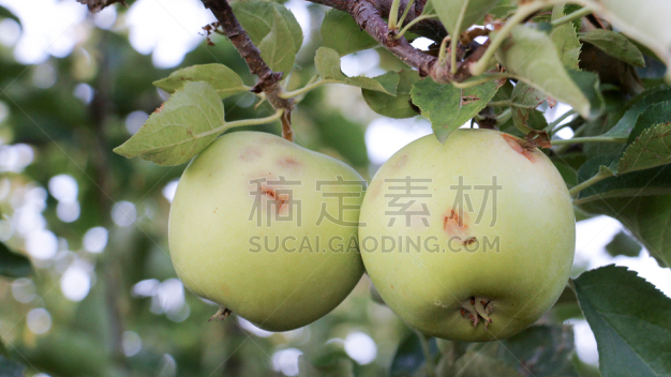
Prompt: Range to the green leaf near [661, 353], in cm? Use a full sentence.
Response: The green leaf near [661, 353] sits 30.6 cm from the camera.

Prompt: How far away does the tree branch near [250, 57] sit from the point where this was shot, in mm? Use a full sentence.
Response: Seen from the camera, the tree branch near [250, 57] lies at a depth of 308 mm.

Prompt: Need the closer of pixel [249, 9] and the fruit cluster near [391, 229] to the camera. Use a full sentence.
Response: Comparing pixel [249, 9] and the fruit cluster near [391, 229], the smaller distance from the camera belongs to the fruit cluster near [391, 229].

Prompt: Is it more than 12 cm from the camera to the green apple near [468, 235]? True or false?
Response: True.

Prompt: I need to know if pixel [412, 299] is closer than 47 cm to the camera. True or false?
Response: True.

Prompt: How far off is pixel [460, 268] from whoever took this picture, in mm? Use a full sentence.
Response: Pixel [460, 268] appears at a camera distance of 262 mm.

